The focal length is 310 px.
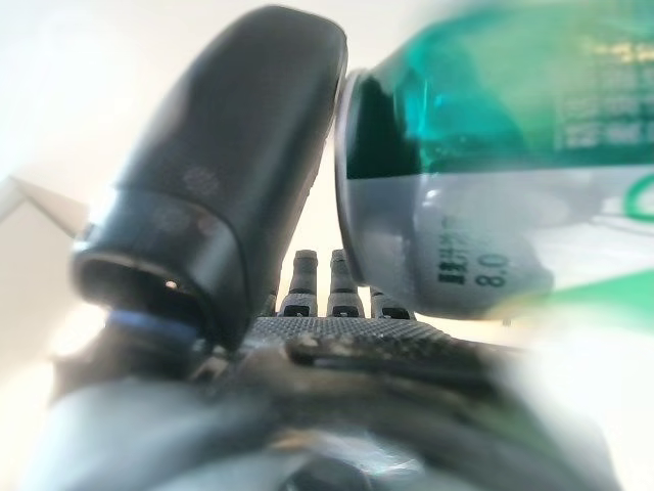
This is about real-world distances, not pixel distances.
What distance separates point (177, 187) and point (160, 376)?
0.108ft

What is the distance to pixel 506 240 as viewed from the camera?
67mm

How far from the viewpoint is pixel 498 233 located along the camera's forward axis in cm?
6.7

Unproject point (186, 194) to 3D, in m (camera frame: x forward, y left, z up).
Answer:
(0.055, 0.021, 0.009)

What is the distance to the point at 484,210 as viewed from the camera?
2.64 inches

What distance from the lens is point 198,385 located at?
5.3cm

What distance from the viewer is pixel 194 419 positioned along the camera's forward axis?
0.05 m

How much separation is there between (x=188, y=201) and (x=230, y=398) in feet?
0.11

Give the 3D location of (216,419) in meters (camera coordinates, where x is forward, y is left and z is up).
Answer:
(0.049, 0.014, -0.028)

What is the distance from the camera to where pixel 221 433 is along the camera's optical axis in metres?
0.05

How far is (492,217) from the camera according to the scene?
67 millimetres

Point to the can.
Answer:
[491, 174]

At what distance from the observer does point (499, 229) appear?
0.221ft
